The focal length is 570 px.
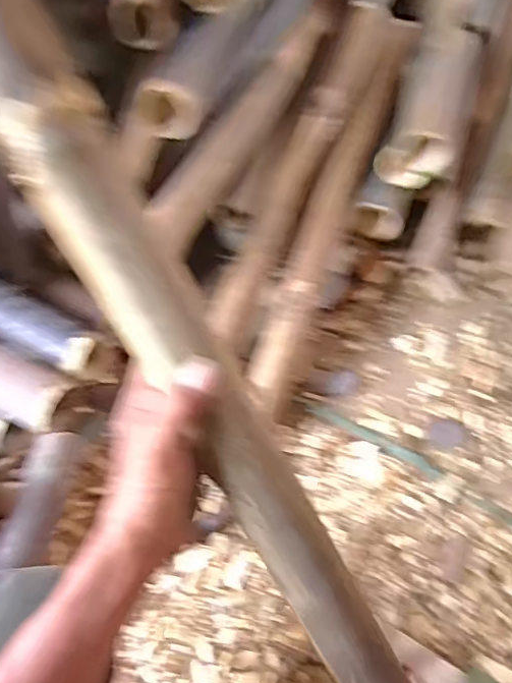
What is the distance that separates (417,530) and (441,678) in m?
0.183

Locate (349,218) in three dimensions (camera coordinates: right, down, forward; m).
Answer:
(0.127, -0.153, 0.897)

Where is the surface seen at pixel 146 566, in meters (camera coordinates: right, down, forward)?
(-0.073, 0.151, 0.348)

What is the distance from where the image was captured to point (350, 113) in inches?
36.45

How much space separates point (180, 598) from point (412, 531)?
12.10 inches

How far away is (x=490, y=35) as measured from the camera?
1.198m

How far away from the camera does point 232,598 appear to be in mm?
648

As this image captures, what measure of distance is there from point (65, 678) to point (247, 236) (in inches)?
26.41

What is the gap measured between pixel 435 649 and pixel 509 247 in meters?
0.579

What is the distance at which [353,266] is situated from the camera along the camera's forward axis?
0.952 m

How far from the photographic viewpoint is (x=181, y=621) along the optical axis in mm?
627

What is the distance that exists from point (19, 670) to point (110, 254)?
0.257 m

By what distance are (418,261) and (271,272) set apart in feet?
0.710

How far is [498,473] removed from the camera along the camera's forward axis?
0.787 m

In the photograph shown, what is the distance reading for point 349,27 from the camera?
1.001m

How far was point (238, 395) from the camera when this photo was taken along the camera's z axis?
0.358 meters

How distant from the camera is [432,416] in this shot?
0.816m

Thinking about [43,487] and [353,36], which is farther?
[353,36]

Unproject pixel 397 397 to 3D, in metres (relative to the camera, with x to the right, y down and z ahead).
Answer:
(0.197, 0.096, 0.836)
